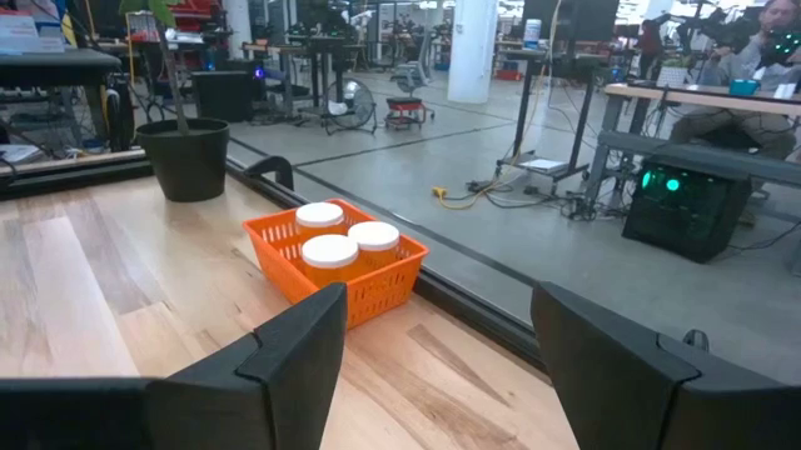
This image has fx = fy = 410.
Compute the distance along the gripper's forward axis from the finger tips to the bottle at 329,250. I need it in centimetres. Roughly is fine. The bottle at 329,250 is 21 cm ahead.
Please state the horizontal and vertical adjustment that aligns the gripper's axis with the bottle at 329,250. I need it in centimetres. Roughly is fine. The in-plane displacement from the gripper axis to the bottle at 329,250 amounts to 7 cm left and 8 cm down.
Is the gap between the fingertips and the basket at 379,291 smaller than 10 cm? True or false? false
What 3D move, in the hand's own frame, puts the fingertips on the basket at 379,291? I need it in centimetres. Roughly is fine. Shift 3 cm left, 11 cm down and 20 cm forward.
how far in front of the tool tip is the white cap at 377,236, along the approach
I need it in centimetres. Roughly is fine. 23 cm ahead.
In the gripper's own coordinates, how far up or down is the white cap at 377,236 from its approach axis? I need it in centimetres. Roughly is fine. Move 8 cm down.
